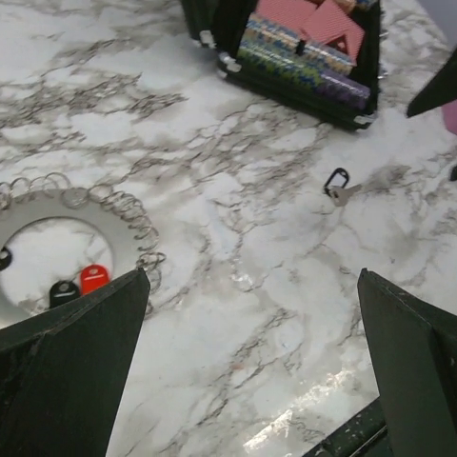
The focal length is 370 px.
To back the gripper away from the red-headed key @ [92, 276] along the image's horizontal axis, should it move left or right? Right.
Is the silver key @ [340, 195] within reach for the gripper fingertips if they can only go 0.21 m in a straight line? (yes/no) No.
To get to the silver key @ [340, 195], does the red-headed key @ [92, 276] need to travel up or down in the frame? Up.
